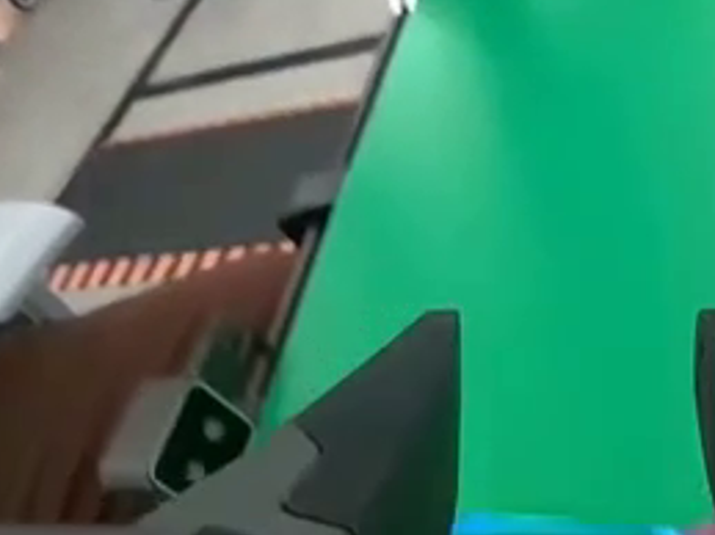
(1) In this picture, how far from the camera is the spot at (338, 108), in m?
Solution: ~2.114m.
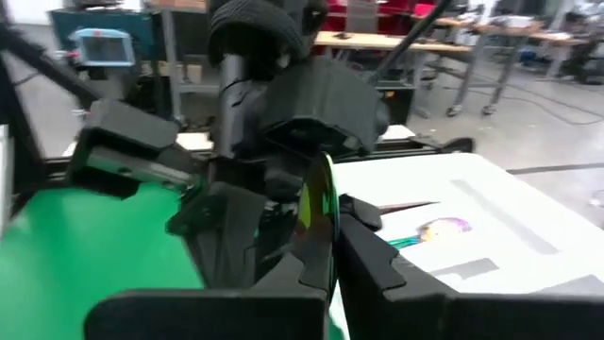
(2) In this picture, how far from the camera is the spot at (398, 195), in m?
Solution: ~0.457m.
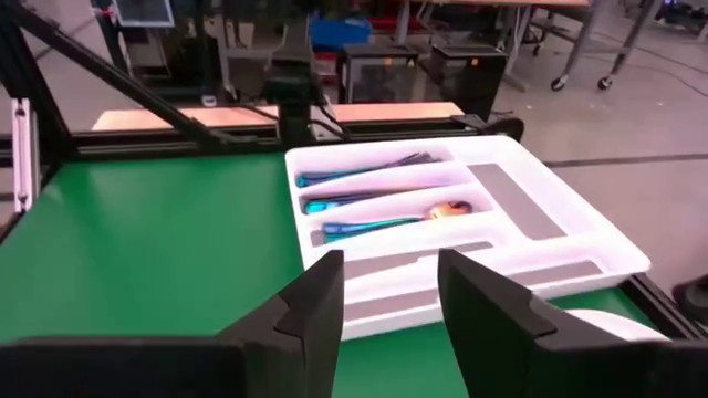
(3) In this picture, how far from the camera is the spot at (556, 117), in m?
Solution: ~2.849m.
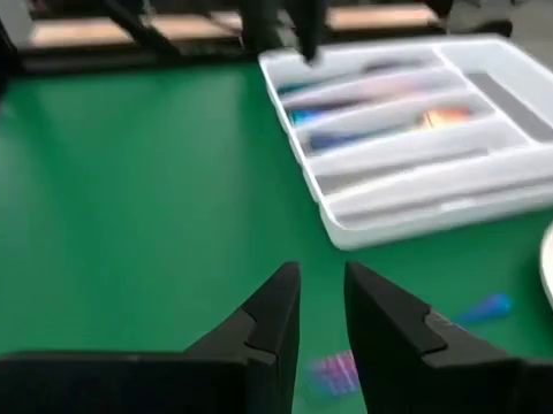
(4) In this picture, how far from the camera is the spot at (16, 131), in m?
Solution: ~0.454m.
